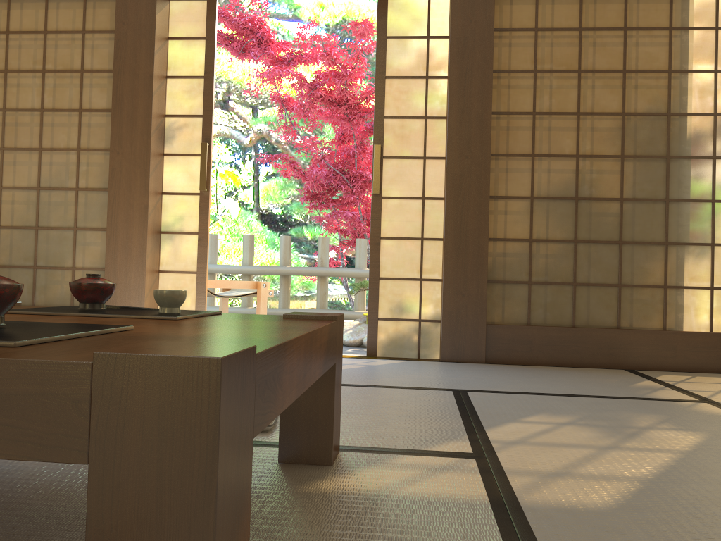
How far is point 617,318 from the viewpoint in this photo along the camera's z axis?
11.9 feet

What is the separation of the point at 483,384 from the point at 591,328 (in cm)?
114

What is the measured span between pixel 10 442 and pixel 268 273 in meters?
5.86

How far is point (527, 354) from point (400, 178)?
1.30 meters

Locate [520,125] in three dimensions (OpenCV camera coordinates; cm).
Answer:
(95, -86, 369)

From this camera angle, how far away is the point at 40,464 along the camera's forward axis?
140cm

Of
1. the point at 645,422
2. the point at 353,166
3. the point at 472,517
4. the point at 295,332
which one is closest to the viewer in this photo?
the point at 295,332

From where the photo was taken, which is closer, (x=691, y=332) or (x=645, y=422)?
(x=645, y=422)

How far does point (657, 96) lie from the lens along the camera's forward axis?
11.9 feet

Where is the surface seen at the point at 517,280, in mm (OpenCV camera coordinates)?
(921, 60, 3671)

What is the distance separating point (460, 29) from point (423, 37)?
0.29 m

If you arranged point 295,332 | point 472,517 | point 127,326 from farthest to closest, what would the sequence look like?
point 472,517 > point 295,332 > point 127,326

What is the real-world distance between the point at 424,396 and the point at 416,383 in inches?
12.3

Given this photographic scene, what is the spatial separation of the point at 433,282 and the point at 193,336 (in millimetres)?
2982

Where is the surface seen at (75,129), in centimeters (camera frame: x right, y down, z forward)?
(-180, -89, 394)

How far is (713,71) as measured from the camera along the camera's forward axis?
3594mm

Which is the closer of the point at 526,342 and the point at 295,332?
the point at 295,332

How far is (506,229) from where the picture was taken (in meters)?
3.69

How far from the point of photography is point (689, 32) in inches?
143

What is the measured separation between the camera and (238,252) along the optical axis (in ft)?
32.4

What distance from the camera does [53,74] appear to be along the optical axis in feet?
13.0

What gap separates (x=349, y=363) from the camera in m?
3.39

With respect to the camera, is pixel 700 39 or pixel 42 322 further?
pixel 700 39
